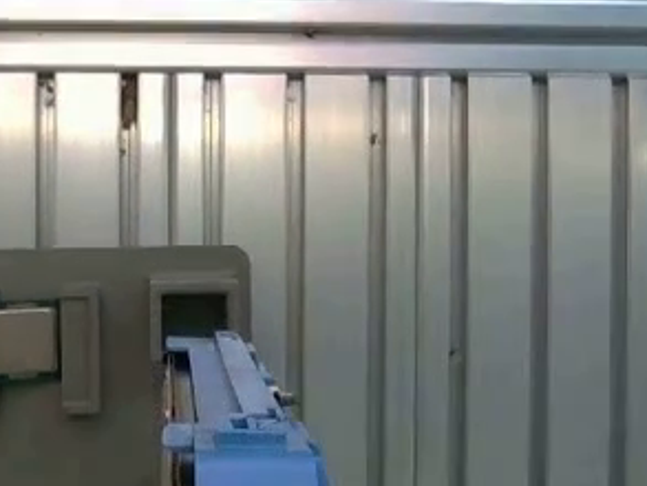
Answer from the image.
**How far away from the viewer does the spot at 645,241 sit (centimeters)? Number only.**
45.6

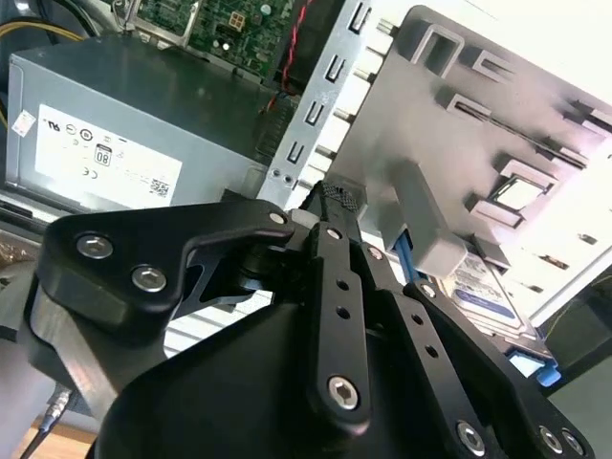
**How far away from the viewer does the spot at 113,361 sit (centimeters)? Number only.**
6.8

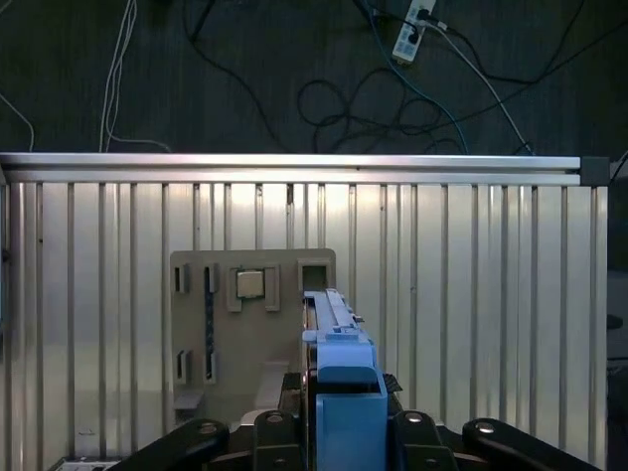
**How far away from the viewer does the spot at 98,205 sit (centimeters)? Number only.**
49.7

